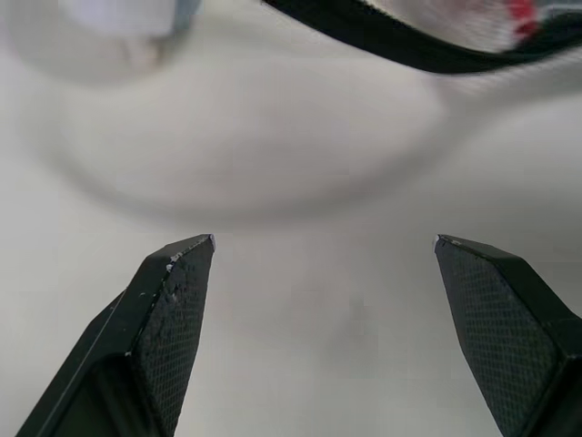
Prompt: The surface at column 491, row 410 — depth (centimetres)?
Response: Approximately 7.4 cm

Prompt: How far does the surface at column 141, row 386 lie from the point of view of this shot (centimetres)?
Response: Approximately 5.9 cm

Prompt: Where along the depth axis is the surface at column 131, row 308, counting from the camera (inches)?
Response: Approximately 2.5 in

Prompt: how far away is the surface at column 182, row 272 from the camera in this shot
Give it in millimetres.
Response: Approximately 76 mm

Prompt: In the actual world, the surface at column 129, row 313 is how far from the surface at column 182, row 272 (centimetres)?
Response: Approximately 1.6 cm

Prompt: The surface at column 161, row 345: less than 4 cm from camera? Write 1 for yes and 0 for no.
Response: 0

